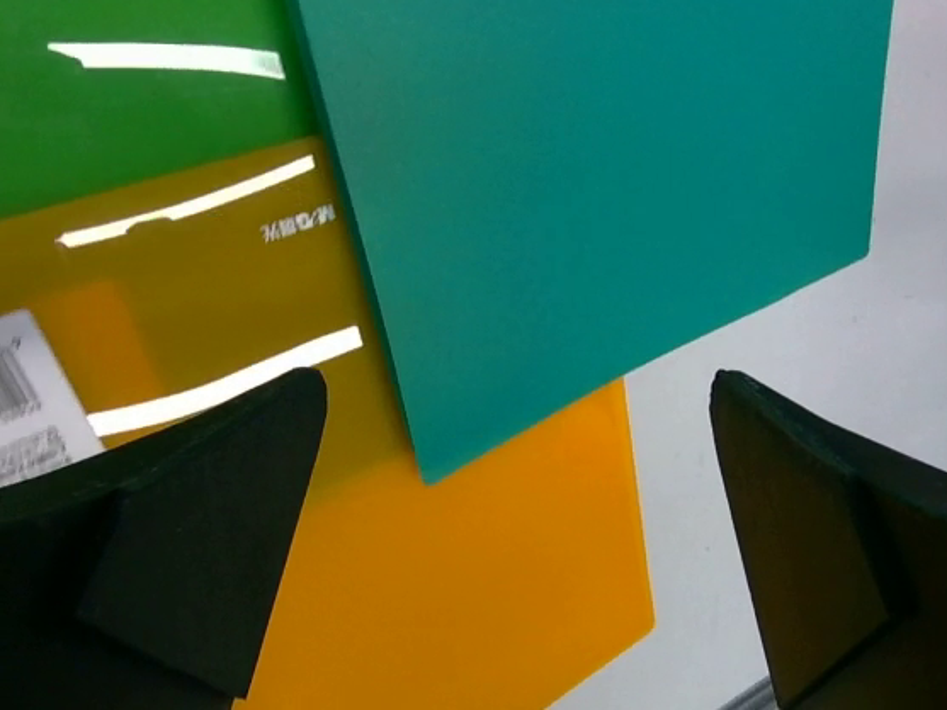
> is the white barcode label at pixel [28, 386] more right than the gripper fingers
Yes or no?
no
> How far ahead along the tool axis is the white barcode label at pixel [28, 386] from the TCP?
I'd say 1.5 centimetres.
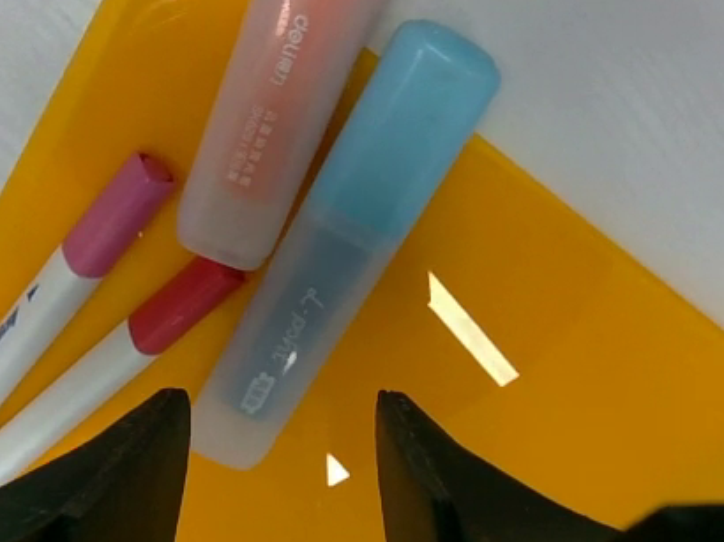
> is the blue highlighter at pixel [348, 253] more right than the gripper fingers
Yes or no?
yes
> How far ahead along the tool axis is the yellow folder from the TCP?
I'd say 2.8 centimetres.
